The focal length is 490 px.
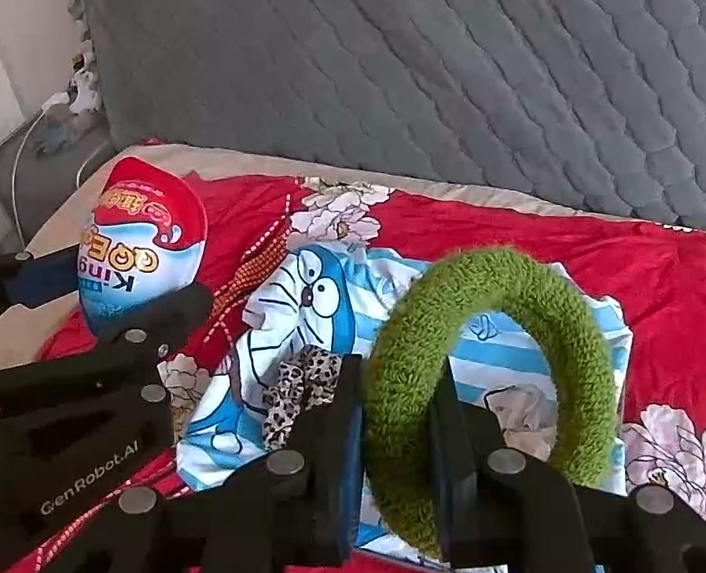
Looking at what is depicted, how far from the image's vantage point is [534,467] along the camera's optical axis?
0.239 feet

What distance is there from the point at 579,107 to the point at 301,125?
359mm

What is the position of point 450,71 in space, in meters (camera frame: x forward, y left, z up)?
(0.510, -0.109, 0.245)

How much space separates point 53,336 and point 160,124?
389 mm

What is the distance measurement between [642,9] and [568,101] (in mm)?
141

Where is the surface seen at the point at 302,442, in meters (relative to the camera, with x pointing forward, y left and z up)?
(0.087, 0.010, -0.029)

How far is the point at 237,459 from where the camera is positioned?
0.344m

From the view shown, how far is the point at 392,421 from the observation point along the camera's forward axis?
98 mm

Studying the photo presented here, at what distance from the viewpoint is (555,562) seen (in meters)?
0.053

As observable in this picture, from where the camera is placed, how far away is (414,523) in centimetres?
9.7

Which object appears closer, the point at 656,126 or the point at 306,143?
the point at 656,126

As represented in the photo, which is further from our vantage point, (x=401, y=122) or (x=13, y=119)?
(x=13, y=119)

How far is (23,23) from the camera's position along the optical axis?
0.952 metres

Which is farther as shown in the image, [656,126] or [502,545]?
[656,126]

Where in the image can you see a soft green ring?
[486, 387]

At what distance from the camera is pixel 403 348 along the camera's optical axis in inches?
3.98

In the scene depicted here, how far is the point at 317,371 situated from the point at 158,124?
0.543 meters

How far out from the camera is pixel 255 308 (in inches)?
16.17
